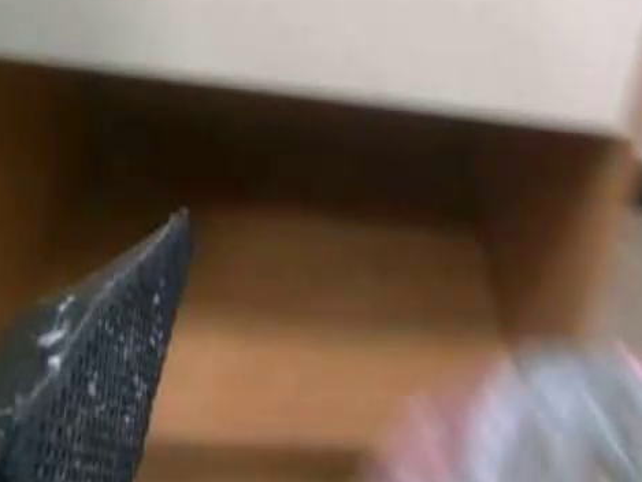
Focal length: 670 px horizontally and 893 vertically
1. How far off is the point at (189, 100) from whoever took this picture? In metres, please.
The estimated depth of the point at (189, 100) from the camera is 0.689 metres.
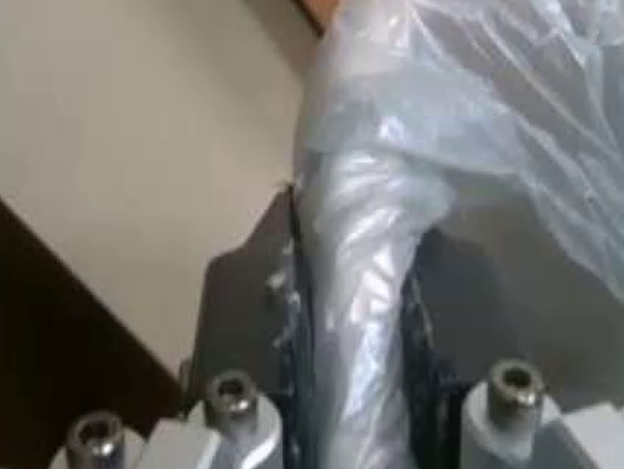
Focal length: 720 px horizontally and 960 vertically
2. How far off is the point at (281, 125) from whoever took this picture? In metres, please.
The estimated depth of the point at (281, 125) from the camera is 0.342 metres.
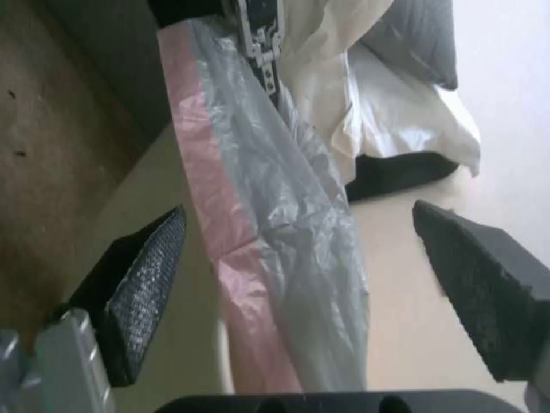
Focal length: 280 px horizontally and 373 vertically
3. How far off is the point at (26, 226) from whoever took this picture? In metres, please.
The estimated depth of the point at (26, 226) from the camera is 0.430 metres.
